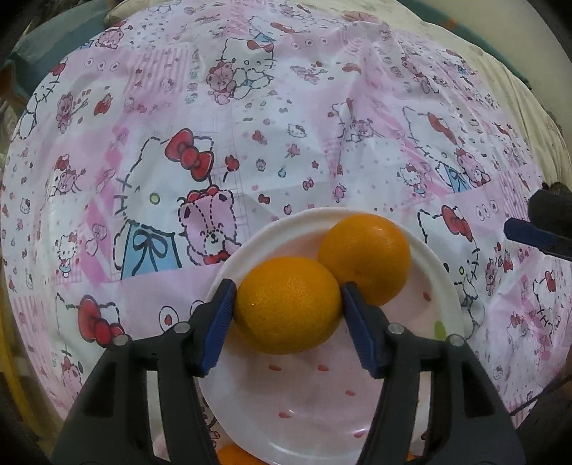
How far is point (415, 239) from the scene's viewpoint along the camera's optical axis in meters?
0.159

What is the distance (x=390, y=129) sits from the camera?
22.0 cm

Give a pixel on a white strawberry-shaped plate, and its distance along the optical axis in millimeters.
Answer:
(311, 411), 113 millimeters

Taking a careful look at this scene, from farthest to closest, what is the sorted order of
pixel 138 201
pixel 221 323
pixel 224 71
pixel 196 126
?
pixel 224 71, pixel 196 126, pixel 138 201, pixel 221 323

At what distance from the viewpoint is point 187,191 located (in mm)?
155

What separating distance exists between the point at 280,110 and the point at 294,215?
4.30 inches

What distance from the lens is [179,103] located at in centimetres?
19.7

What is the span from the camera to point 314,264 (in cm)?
11.4

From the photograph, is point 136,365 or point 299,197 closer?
point 136,365

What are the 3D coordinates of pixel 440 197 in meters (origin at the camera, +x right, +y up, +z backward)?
(0.158, 0.032, -0.186)

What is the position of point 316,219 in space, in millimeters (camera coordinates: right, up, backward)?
(21, 7, -155)

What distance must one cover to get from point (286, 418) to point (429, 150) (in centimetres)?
30.2

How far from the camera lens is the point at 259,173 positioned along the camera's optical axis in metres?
0.166

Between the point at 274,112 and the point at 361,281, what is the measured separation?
0.162 metres

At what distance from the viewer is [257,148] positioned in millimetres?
172

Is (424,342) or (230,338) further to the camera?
(230,338)

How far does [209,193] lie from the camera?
0.157 metres

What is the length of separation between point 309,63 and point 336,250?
0.266 metres
